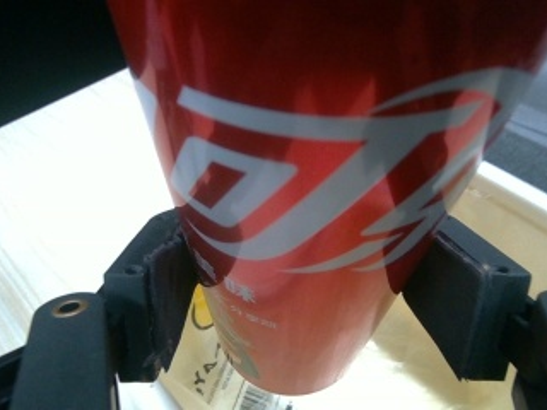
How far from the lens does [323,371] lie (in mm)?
94

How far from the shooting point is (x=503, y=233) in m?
0.168

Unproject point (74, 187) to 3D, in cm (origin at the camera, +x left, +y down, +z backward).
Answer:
(19.0, -1.7, -34.8)

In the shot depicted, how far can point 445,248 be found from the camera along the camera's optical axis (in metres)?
0.081

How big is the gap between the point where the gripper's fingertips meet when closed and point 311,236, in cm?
5.6

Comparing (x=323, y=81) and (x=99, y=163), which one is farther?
(x=99, y=163)

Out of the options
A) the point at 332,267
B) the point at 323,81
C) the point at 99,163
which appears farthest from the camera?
the point at 99,163

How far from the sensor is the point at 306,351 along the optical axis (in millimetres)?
84

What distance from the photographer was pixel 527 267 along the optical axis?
0.169m

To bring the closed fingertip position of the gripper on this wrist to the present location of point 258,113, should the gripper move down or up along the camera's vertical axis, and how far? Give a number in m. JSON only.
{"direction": "up", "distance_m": 0.017}

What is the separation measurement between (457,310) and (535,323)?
0.56 inches

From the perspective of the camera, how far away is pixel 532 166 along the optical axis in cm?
126.5

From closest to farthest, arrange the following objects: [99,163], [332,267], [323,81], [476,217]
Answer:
[323,81]
[332,267]
[476,217]
[99,163]

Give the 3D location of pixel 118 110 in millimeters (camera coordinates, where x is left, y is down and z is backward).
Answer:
(177, -109, -421)

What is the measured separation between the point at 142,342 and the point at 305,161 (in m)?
0.049

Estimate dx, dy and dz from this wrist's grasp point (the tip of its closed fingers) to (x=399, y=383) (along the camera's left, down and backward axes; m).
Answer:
(-0.074, 0.108, -0.125)

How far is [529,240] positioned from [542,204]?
1.8 cm

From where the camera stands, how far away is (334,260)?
0.061 meters

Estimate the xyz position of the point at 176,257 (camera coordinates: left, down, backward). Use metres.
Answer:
(0.021, 0.012, -0.082)

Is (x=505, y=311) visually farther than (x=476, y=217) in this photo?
No

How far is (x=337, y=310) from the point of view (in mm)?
73

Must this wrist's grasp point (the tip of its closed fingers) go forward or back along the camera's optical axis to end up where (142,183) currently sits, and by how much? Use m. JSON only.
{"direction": "forward", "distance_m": 0.239}

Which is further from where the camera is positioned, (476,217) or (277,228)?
(476,217)

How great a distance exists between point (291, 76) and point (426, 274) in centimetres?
6.6

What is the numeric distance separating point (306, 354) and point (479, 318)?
0.037m

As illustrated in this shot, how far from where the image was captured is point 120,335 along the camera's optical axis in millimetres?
68
